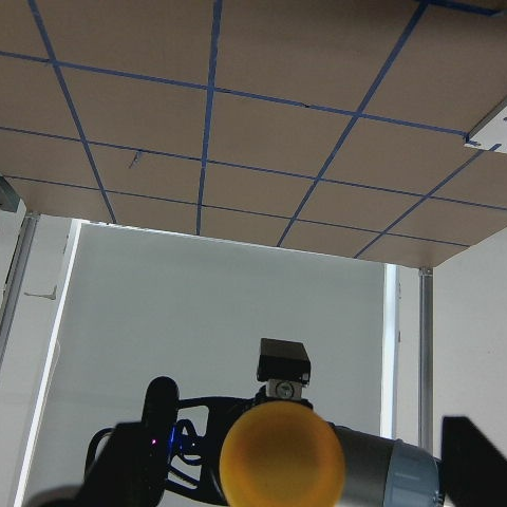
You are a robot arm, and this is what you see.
Q: how far are the fingertips from the yellow cap?
[A] 1.3 cm
[B] 2.4 cm
-> [A]
